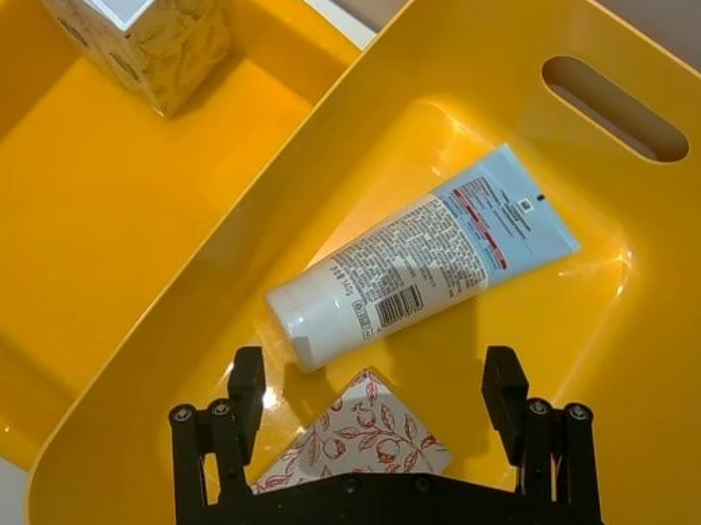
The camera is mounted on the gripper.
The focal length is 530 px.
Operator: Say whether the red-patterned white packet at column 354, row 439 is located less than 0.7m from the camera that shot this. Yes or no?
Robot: Yes
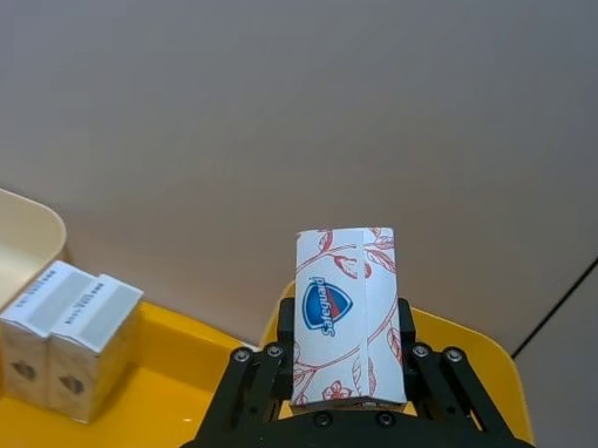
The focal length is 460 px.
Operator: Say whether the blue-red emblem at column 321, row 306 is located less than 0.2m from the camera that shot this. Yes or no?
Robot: Yes
